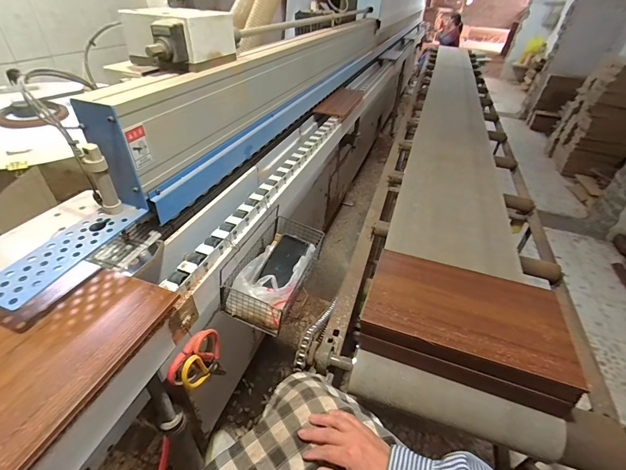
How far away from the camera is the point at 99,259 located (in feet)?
1.774

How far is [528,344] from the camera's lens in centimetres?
59.4

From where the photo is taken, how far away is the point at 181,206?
0.649 metres

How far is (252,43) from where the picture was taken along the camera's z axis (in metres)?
1.731

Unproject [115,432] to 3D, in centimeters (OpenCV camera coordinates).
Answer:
(-37.9, 38.0, 60.6)

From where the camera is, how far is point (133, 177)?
514 mm

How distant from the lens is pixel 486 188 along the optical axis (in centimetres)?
133.8

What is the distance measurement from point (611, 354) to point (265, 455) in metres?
2.097

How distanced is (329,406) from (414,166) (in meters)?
1.246

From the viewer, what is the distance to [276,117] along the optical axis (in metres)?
0.938

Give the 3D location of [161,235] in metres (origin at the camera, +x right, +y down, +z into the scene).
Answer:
(-0.287, 0.002, 0.599)

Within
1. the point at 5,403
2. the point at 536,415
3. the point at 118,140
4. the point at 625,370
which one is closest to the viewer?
the point at 5,403

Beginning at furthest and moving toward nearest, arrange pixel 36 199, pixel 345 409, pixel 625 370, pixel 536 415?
pixel 36 199, pixel 625 370, pixel 536 415, pixel 345 409

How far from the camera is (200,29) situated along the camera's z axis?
593 millimetres

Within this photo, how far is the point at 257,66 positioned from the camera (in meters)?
0.779

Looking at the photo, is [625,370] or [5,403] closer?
[5,403]

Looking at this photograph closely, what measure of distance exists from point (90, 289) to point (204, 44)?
0.496 metres

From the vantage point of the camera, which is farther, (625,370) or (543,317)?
(625,370)

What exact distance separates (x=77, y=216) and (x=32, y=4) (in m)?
2.103

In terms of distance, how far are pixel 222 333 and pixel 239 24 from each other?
1567mm

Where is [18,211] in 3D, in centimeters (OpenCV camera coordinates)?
(-172.0, -13.9, 183.7)

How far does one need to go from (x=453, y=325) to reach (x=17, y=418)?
2.151ft
